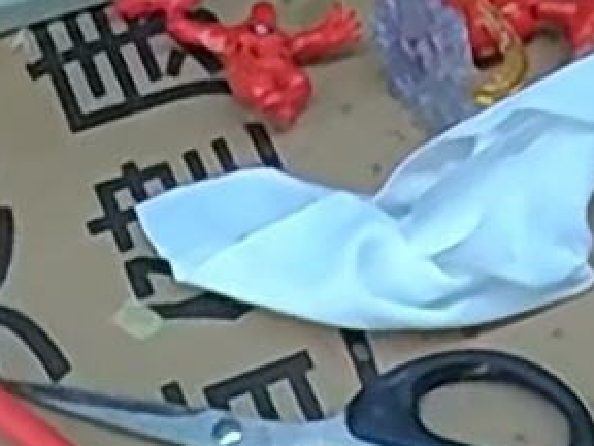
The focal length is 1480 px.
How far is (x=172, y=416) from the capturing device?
33.1 centimetres

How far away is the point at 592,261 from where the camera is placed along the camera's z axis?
0.345 metres

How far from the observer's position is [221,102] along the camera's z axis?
0.381 meters

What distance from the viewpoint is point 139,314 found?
1.143 feet

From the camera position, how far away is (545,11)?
381 millimetres

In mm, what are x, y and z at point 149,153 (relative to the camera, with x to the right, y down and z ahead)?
(-37, -17, 373)

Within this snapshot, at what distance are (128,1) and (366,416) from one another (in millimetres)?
137

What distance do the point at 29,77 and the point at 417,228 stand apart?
0.120 meters

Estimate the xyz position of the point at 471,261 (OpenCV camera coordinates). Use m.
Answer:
(0.039, 0.008, 0.327)

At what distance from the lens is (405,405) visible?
1.063 ft

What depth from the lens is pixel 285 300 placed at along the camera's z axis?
33.2 centimetres

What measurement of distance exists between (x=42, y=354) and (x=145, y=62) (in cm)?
8.7

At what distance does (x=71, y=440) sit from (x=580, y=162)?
0.129m

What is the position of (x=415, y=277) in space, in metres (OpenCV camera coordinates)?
(0.026, 0.012, 0.328)

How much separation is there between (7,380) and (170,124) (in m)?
0.080

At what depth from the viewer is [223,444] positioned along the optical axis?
0.324 m

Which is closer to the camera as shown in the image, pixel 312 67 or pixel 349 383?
pixel 349 383

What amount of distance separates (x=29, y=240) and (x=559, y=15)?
0.145 metres

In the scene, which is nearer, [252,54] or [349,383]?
[349,383]

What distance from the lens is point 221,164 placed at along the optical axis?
37.2 centimetres

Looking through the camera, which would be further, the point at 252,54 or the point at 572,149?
the point at 252,54
